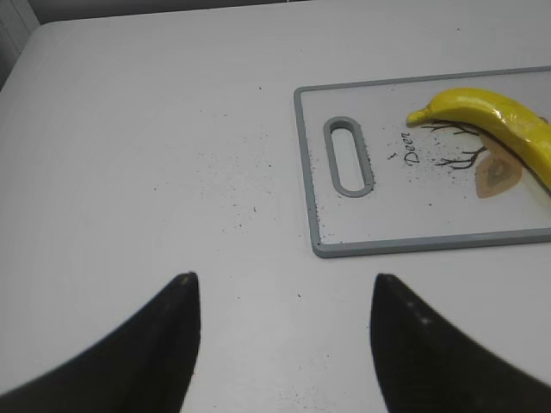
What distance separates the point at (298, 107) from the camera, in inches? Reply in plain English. 19.0 inches, roughly.
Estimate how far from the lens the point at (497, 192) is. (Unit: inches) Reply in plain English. It's about 15.6 inches away.
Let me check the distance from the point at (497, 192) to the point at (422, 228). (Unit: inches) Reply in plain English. Roughly 3.3 inches in a straight line.
